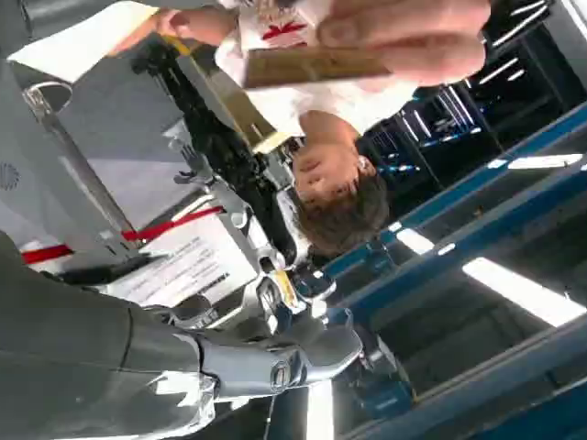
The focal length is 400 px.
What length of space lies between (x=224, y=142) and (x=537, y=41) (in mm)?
4657

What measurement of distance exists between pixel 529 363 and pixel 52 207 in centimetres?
225.9

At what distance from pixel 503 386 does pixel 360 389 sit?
724 mm

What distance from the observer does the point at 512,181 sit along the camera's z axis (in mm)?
4505

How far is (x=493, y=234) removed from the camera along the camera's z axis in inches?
142.51

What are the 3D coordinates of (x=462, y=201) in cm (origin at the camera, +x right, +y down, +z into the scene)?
(191.4, -21.3, 471.2)

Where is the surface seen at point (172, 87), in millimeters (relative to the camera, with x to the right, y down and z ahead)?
(-672, -736, 2151)

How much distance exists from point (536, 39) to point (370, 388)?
485.4cm

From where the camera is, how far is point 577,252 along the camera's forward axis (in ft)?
10.28

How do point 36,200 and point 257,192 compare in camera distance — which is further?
point 257,192

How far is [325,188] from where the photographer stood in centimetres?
91.3

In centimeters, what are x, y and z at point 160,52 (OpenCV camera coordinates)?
(-74.9, -94.5, 217.6)

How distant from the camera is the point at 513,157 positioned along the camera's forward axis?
4892 mm

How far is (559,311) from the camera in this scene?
227.6 centimetres

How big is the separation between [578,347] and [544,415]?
49.4 cm

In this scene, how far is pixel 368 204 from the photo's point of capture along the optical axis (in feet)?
3.00

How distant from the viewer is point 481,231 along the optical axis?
3575 mm

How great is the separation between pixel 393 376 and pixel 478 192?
3.36 metres

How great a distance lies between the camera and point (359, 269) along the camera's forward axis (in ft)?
13.23
